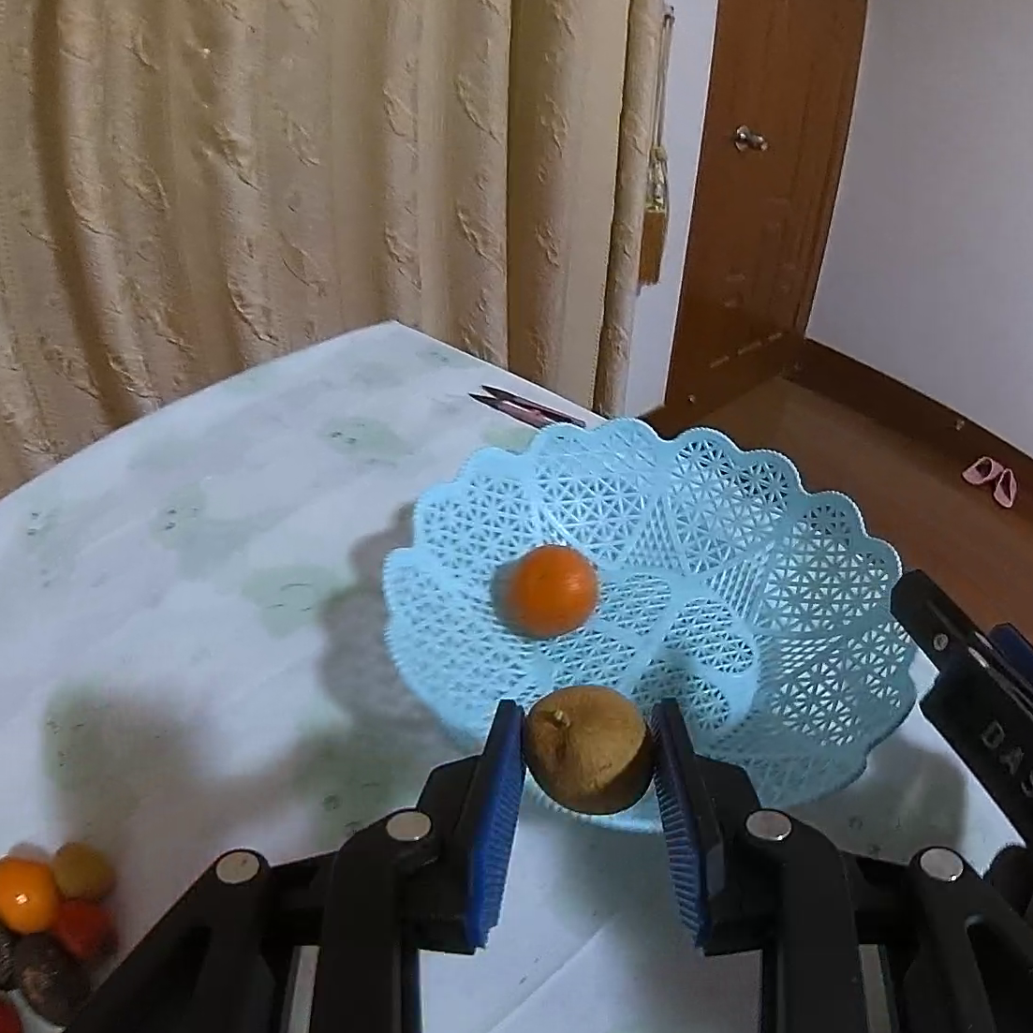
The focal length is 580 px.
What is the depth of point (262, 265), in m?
0.49
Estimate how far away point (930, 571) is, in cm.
147.3
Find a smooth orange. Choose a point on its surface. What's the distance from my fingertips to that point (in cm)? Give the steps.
Where the fingertips would meet: pixel (588, 720), depth ≈ 13.1 cm
Smooth orange: pixel (554, 582), depth ≈ 24.2 cm
Forward = object depth - fingertip depth = 24.2 - 13.1 = 11.1 cm
Right of the fingertips ≈ -1.4 cm
Down from the fingertips ≈ -2.9 cm
Total distance = √(forward² + right² + down²) = √(11.1² + (-1.4)² + (-2.9)²) = 11.6 cm
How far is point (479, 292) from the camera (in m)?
0.78
